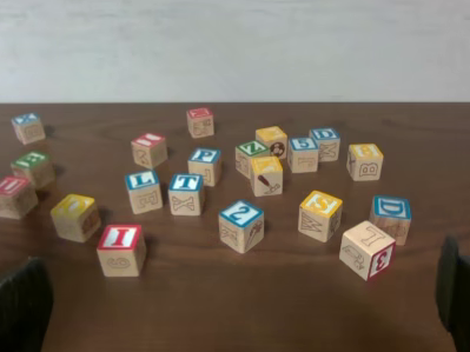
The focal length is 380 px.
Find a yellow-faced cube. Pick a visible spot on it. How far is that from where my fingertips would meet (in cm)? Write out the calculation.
Where the fingertips would meet: pixel (240, 294), depth: about 9.5 cm
Yellow-faced cube: pixel (319, 219), depth: about 33.8 cm
Forward = object depth - fingertip depth = 33.8 - 9.5 = 24.3 cm
Right of the fingertips: about 7.0 cm
Down from the fingertips: about 2.3 cm
Straight-line distance = sqrt(forward^2 + right^2 + down^2) = sqrt(24.3^2 + 7.0^2 + 2.3^2) = 25.4 cm
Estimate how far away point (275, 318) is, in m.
0.281
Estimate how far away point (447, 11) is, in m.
0.548
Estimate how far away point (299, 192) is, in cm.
41.5
